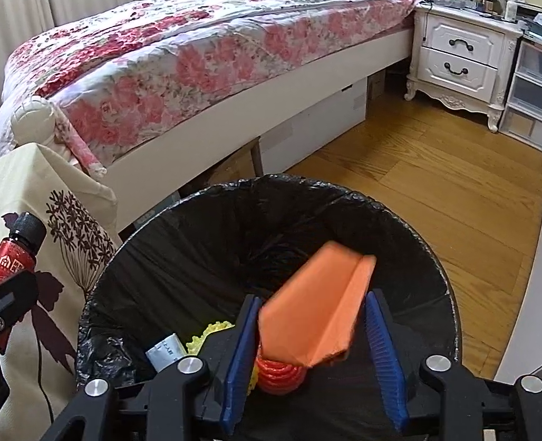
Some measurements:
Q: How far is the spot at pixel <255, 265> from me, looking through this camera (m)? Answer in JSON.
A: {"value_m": 0.326}
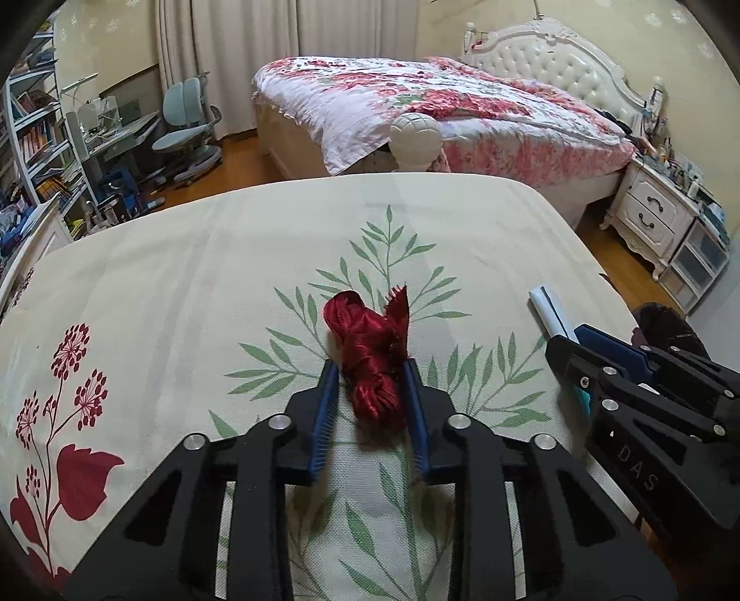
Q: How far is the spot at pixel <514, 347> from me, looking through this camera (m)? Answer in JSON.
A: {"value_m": 0.139}
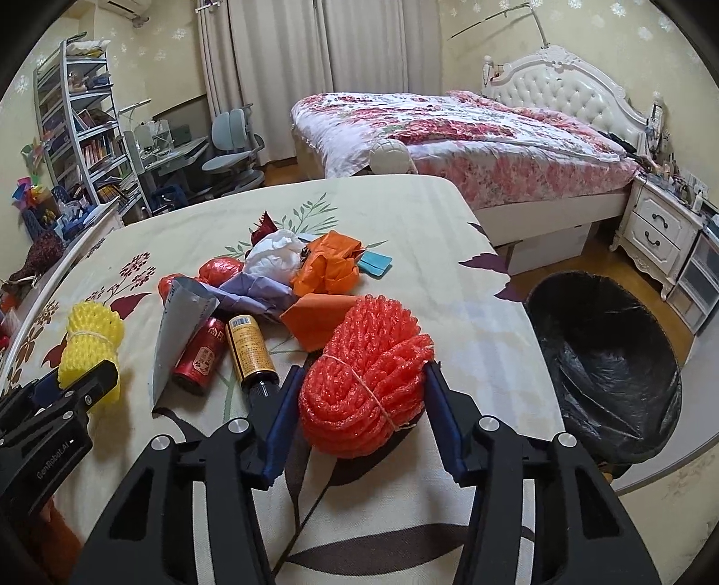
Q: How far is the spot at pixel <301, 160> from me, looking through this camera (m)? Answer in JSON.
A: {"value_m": 2.019}
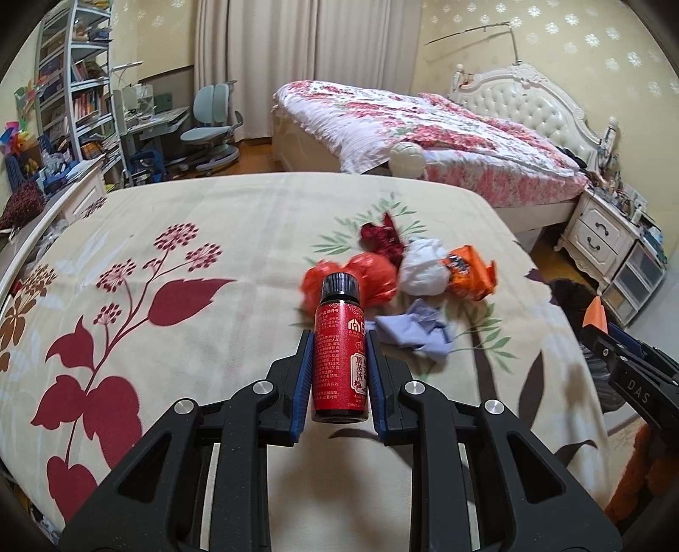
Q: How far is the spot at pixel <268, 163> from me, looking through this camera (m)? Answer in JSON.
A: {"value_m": 2.104}
